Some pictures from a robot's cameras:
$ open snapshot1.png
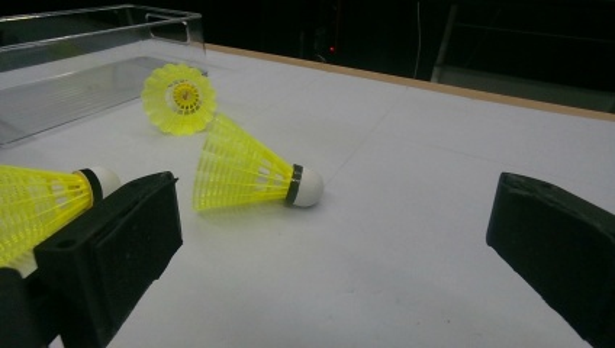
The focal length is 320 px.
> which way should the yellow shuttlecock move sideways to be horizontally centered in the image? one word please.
right
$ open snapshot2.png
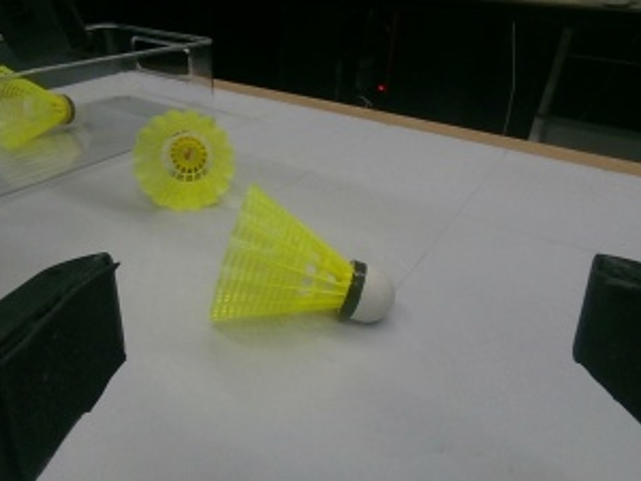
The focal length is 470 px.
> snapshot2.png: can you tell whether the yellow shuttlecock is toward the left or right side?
left
